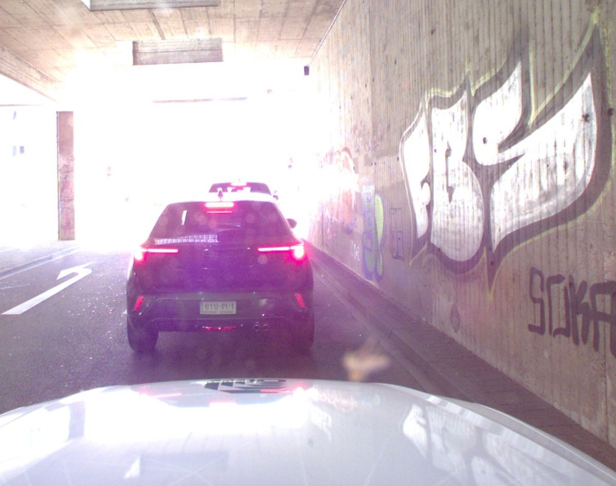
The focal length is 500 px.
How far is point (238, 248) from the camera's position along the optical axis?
4.39 metres

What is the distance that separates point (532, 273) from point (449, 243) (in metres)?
1.31

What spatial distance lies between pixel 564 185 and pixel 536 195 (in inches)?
12.0

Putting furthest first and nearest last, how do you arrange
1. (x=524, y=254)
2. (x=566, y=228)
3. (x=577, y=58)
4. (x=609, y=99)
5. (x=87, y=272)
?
1. (x=87, y=272)
2. (x=524, y=254)
3. (x=566, y=228)
4. (x=577, y=58)
5. (x=609, y=99)

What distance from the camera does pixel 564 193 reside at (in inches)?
132

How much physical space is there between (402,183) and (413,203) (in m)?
0.49

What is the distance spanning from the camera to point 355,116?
8.46 metres

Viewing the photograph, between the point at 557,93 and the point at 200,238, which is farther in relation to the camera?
the point at 200,238

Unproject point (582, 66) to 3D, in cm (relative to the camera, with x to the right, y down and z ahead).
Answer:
(159, -104, 311)

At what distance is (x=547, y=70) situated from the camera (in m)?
3.40

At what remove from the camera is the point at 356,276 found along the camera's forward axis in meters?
8.59

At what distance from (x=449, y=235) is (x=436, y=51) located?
1.84 m

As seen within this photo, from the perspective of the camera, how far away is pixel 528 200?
375cm

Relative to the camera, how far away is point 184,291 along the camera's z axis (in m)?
4.31

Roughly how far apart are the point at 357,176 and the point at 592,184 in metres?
5.56

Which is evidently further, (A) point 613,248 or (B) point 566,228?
(B) point 566,228

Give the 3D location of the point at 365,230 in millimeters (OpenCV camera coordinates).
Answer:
(835, -231, 8210)

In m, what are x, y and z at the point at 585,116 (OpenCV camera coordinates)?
(1.58, -0.75, 3.11)

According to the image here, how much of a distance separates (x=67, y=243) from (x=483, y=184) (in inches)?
500

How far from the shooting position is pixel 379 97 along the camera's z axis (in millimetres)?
7075

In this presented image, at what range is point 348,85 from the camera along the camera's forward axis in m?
8.82

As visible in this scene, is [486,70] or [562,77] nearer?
[562,77]

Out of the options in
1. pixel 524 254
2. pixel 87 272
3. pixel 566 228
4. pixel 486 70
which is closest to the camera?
pixel 566 228
